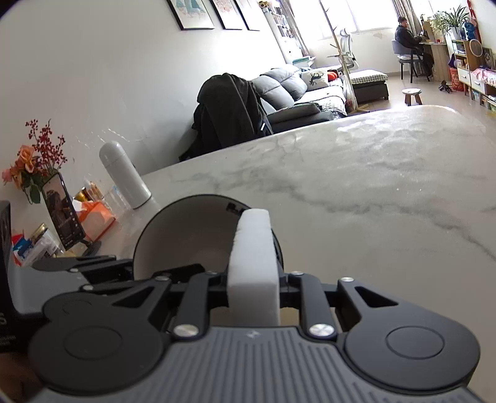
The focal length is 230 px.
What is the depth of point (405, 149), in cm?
28.7
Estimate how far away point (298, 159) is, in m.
0.393
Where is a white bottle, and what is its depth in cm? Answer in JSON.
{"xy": [116, 161], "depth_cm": 47.5}
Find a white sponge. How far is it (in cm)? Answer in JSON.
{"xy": [252, 274], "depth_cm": 8.0}
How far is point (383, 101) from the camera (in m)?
2.518
